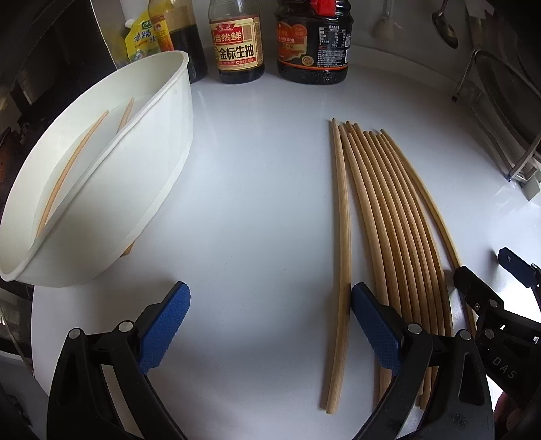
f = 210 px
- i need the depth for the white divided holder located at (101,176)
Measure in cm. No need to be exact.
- About 7 centimetres from the camera.
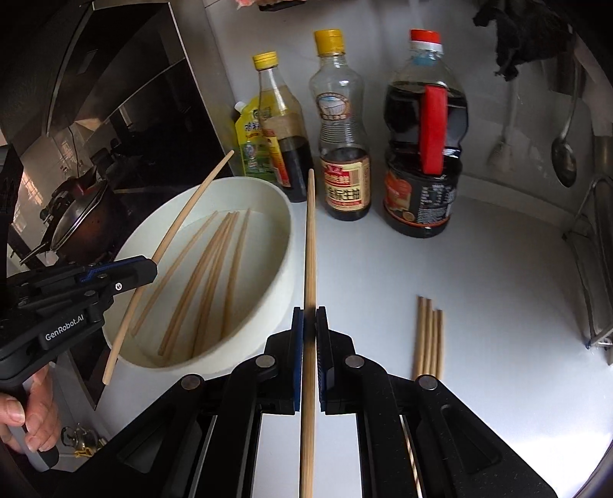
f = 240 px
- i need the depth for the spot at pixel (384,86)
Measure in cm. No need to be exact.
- About 27 centimetres from the camera.
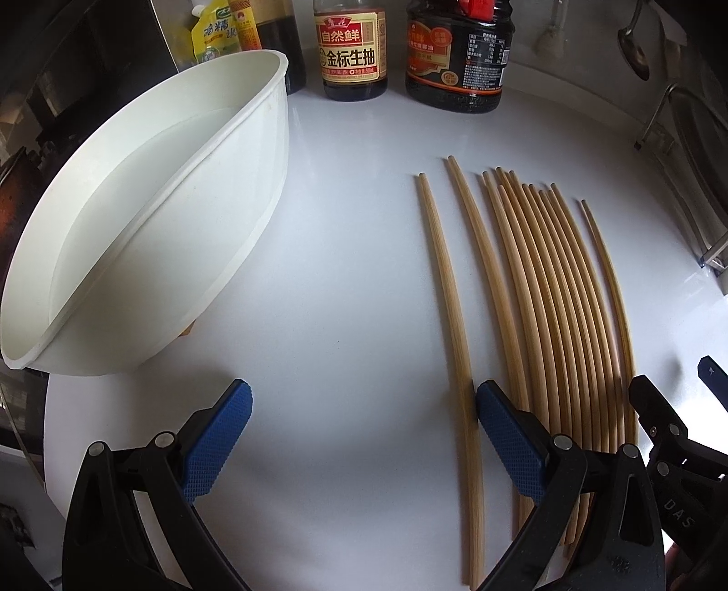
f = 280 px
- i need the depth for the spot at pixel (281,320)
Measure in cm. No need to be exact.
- About 13 centimetres from the camera.
